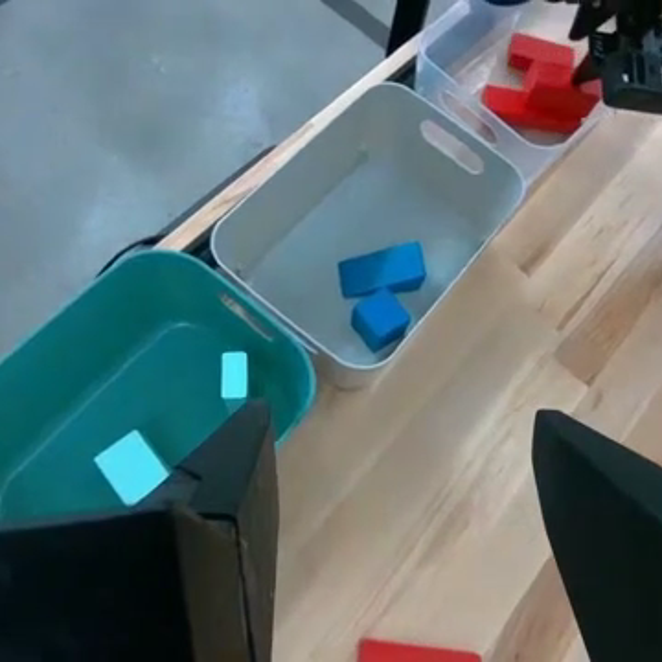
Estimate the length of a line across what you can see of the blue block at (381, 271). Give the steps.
True size ≈ 6.3 cm
Edge pixels: (341, 278), (423, 264)
Apparent size = sqrt((423 - 341)^2 + (278 - 264)^2) = 83 px
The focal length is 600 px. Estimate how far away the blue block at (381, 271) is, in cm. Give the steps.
Depth = focal length * true size / apparent size = 600 * 6.3 / 83 = 45.5 cm
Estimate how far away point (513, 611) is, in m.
0.398
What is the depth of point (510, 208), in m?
0.433
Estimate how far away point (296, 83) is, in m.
1.594
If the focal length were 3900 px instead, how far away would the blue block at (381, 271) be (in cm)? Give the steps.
Depth = focal length * true size / apparent size = 3900 * 6.3 / 83 = 296.0 cm
